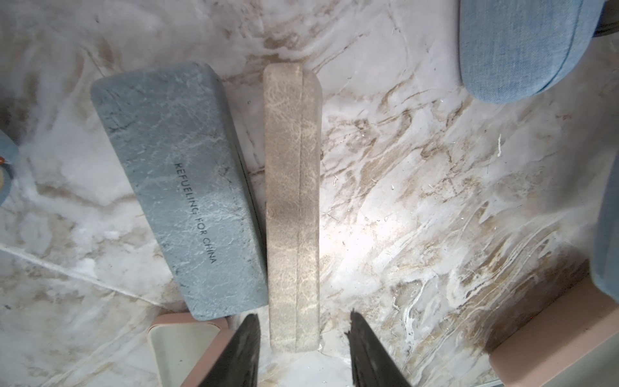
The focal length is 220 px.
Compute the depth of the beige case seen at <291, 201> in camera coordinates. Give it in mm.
Approximately 109 mm.

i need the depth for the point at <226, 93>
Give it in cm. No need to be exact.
Approximately 15 cm.

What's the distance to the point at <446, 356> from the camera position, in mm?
Approximately 267 mm.

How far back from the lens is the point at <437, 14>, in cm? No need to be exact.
Approximately 15 cm.

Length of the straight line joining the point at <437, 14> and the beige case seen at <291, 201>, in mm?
Approximately 159 mm.

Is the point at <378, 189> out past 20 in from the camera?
Nope.

